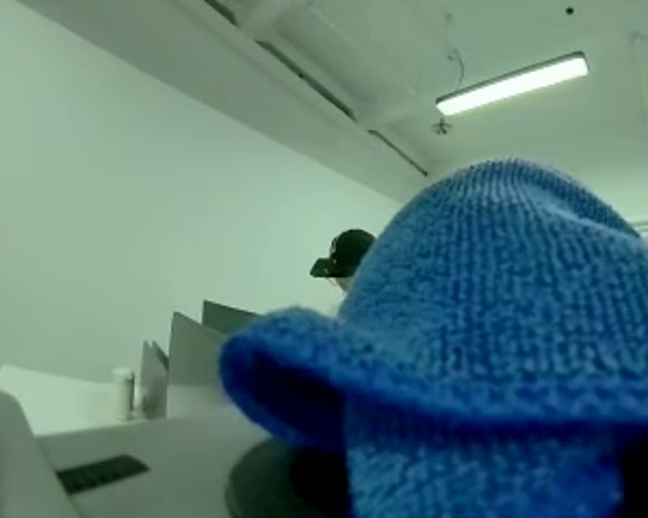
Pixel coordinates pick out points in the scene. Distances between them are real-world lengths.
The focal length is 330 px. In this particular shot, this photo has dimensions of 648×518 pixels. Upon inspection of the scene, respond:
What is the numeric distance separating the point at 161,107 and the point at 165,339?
4.965 ft

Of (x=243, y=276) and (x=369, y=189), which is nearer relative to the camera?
(x=243, y=276)

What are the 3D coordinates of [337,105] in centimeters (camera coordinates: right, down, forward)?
(6.1, -163.5, 338.7)

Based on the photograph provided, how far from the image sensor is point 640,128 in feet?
6.017

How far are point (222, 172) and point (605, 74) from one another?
315.3 centimetres

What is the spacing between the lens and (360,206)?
3.259m

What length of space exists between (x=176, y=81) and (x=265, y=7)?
90.3 centimetres

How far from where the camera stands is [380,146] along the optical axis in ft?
12.150

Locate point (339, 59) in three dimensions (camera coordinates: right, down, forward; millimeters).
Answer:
(31, -1910, 2923)

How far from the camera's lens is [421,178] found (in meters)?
4.088

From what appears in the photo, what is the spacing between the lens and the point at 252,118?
2.841 m

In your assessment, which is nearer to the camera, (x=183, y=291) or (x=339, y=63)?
(x=183, y=291)

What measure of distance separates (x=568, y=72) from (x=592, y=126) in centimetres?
131.6

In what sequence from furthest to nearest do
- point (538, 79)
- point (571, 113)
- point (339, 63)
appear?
1. point (339, 63)
2. point (571, 113)
3. point (538, 79)

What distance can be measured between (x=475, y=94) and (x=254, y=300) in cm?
219.5

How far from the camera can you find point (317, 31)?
265.3cm

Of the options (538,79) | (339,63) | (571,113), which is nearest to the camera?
(538,79)

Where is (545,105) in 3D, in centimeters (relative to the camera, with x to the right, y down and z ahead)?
(193.3, -141.2, 229.7)

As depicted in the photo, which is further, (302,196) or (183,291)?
(302,196)

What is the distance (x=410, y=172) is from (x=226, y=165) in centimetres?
234.7

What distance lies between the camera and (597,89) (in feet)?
6.063

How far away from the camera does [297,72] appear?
3.096 m

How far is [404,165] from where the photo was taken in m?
3.937
